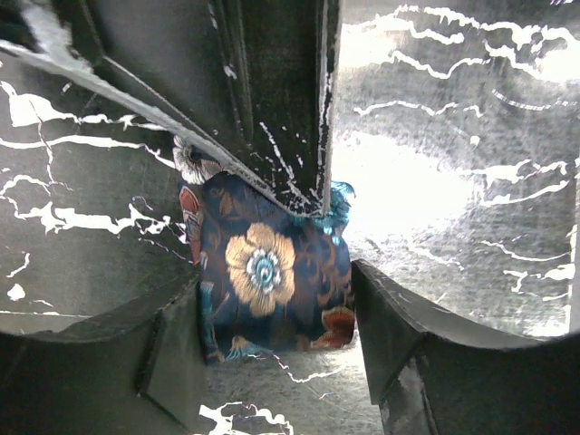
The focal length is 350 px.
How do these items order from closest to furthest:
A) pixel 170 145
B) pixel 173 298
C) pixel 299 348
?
pixel 173 298 → pixel 299 348 → pixel 170 145

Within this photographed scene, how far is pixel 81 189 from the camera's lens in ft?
0.505

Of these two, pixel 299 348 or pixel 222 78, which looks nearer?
pixel 222 78

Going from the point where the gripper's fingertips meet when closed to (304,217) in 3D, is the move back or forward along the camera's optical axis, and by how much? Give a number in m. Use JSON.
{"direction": "back", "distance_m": 0.032}

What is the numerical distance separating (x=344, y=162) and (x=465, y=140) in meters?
0.058

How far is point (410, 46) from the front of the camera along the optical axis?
161 millimetres

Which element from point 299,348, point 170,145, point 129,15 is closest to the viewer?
point 129,15

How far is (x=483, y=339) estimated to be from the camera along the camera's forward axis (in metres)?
0.068

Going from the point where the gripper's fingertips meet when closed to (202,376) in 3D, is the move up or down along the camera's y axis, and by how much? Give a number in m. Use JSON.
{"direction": "down", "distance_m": 0.036}

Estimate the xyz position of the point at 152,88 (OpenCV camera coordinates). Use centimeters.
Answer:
(-3.4, -3.2, 8.6)

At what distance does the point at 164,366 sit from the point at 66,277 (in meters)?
0.099

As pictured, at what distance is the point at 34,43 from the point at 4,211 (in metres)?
0.113

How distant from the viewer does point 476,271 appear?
16.6cm

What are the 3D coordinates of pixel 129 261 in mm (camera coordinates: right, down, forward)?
(-72, 18, 156)

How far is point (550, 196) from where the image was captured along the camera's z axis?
16.7 cm

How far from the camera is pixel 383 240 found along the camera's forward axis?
163 mm

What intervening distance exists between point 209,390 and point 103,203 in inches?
3.79

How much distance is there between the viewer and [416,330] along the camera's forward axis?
0.079 m

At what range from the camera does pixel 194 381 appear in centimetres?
11.3

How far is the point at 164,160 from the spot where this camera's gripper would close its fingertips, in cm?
7.1

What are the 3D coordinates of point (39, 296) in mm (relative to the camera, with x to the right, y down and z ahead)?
(-111, 34, 154)

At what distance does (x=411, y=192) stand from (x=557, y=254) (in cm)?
7.9

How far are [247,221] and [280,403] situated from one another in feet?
0.316

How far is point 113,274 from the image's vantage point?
15.6 cm

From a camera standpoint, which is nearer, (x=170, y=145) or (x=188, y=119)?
(x=188, y=119)

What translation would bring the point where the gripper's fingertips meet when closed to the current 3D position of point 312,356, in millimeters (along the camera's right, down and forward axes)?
(12, 43, 13)

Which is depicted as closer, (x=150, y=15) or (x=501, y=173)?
(x=150, y=15)
